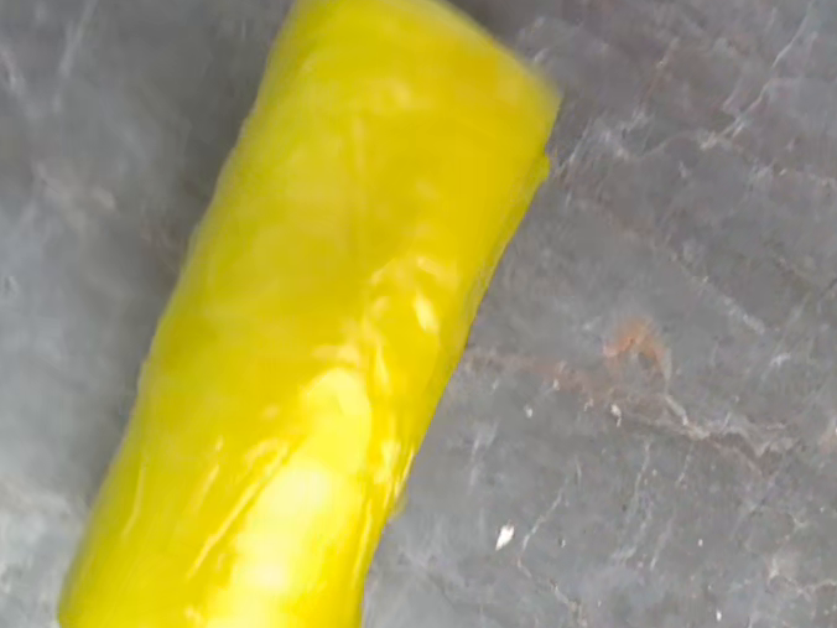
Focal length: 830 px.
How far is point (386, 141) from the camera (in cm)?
15.6
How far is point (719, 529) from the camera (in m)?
0.237
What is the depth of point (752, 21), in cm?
22.4
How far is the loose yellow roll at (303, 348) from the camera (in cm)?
15.9
